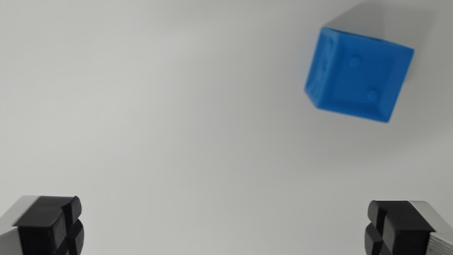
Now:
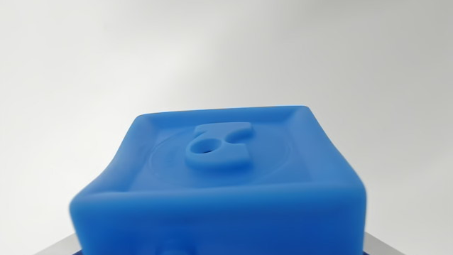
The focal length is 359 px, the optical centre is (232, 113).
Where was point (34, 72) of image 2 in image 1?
[134, 39]
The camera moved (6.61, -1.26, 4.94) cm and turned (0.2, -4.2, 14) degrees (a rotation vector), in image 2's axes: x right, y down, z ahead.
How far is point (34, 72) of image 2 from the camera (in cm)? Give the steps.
In image 1: (134, 39)
Lens distortion: small
Corrected for the turn = (134, 39) rotated by (-0.2, 4.2, -14) degrees = (147, 64)
Disparity in x = 147 - 34 = 113 px
Pixels from centre = 147 - 232 = -85 px
Depth = (focal length * move right - pixels from centre * move ahead) / disparity = (359 * 6.61 - (-85) * 4.94) / 113 = (2372.99 - (-419.9)) / 113 = 2792.89 / 113 = 24.7 cm
